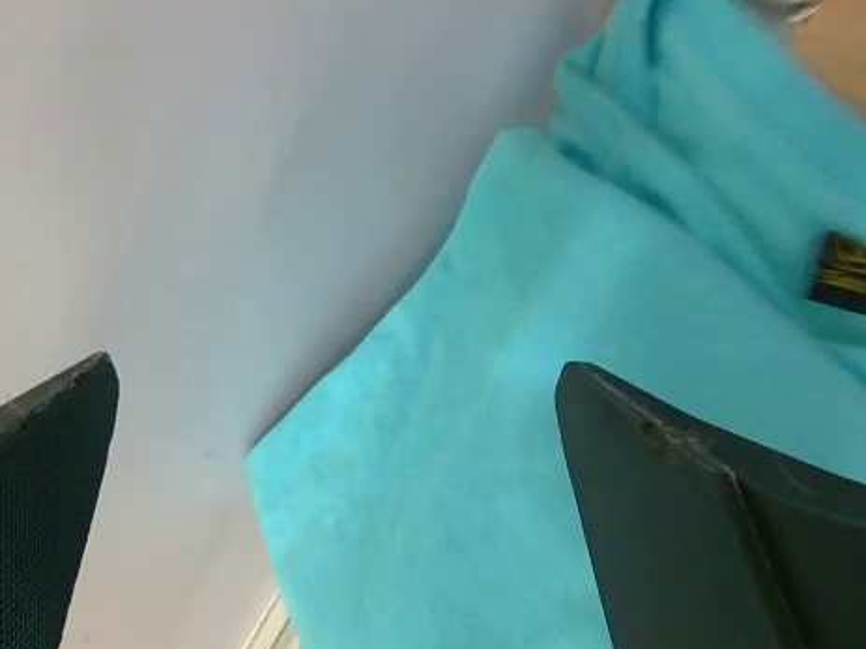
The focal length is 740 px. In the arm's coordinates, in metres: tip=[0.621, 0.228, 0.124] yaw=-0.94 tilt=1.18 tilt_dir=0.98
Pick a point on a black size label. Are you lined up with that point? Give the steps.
Black size label: at (855, 274)
Spot straight below the gripper: (514, 389)
Offset right in the picture ≈ 0.082 m
Offset up in the picture ≈ 0.024 m
Picture right, in the arm's axes = (cos(yaw), sin(yaw)) = (cos(-0.94), sin(-0.94)) = (0.590, -0.808)
Picture up, in the arm's axes = (-sin(yaw), cos(yaw)) = (0.808, 0.590)
Move = offset right * picture right + offset up * picture up = 0.082 * (0.590, -0.808) + 0.024 * (0.808, 0.590) = (0.068, -0.052) m
Target = tip + move = (0.621, 0.228) + (0.068, -0.052) = (0.689, 0.176) m
Distance to move = sqrt(0.068^2 + (-0.052)^2) = 0.086 m
Lined up (within 0.02 m)? 0.086 >= 0.02, so no
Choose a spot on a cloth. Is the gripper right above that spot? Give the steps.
Cloth: at (635, 238)
Spot straight below the gripper: (514, 389)
Offset right in the picture ≈ 0.035 m
Offset up in the picture ≈ 0.039 m
Picture right, in the arm's axes = (cos(yaw), sin(yaw)) = (cos(-0.94), sin(-0.94)) = (0.590, -0.808)
Picture up, in the arm's axes = (-sin(yaw), cos(yaw)) = (0.808, 0.590)
Move = offset right * picture right + offset up * picture up = 0.035 * (0.590, -0.808) + 0.039 * (0.808, 0.590) = (0.052, -0.005) m
Target = tip + move = (0.621, 0.228) + (0.052, -0.005) = (0.673, 0.223) m
Distance to move = sqrt(0.052^2 + (-0.005)^2) = 0.052 m
Lined up (within 0.02 m)? 0.052 >= 0.02, so no
